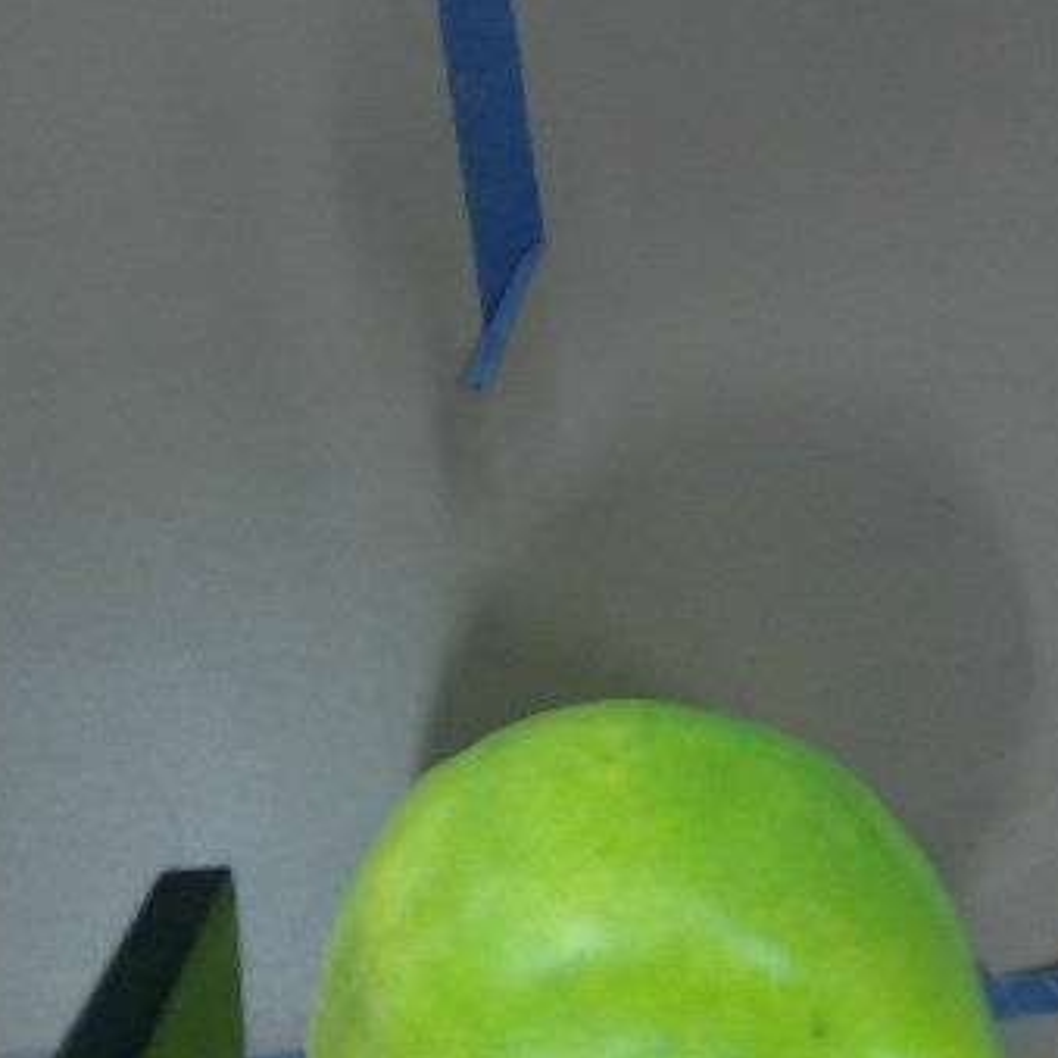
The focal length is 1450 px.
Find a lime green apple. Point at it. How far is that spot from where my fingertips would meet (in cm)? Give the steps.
Where the fingertips would meet: pixel (668, 891), depth ~ 16.0 cm
Lime green apple: pixel (635, 906), depth ~ 16.1 cm
Forward = object depth - fingertip depth = 16.1 - 16.0 = 0.1 cm
Right of the fingertips ~ -0.4 cm
Down from the fingertips ~ 0.2 cm
Total distance = sqrt(forward**2 + right**2 + down**2) = sqrt(0.1**2 + (-0.4)**2 + 0.2**2) = 0.5 cm
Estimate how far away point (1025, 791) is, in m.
0.21
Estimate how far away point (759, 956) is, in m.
0.16
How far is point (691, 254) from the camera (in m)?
0.20
